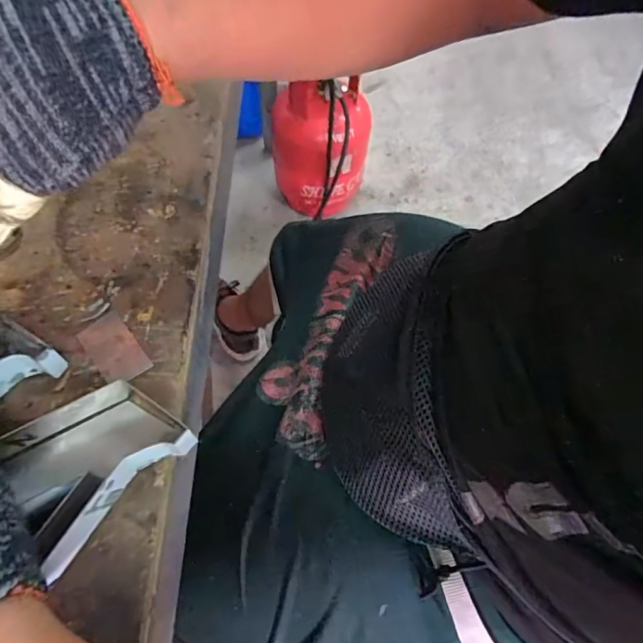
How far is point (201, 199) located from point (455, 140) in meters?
1.32

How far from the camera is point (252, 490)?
1.298 ft

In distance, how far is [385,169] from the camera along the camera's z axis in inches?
55.66

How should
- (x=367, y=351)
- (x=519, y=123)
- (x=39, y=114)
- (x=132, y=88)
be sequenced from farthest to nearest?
(x=519, y=123) → (x=367, y=351) → (x=132, y=88) → (x=39, y=114)

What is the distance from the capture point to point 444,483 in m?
0.31

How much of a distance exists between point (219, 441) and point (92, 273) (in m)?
0.21

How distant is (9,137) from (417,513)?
1.045 ft

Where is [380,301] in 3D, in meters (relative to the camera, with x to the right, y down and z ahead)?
(0.052, -0.018, 0.417)

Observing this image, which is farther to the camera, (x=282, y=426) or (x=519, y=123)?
(x=519, y=123)

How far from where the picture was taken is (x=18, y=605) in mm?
159

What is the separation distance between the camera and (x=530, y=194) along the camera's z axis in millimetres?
1382

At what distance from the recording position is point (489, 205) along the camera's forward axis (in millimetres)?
1372

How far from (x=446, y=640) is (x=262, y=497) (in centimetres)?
16.8

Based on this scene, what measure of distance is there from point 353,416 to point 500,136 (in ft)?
4.50

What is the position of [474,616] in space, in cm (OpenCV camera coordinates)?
(10.8, 20.8, 33.6)

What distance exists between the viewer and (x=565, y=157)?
1483mm

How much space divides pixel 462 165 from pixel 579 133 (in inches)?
17.62

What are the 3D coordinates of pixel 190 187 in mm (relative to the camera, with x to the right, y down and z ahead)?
(-92, -94, 329)

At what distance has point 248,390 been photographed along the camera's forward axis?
0.47m

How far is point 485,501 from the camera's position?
0.29 m

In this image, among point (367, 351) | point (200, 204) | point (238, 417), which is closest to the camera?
point (200, 204)

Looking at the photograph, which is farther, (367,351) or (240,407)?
(240,407)

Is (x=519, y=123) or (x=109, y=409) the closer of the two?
(x=109, y=409)
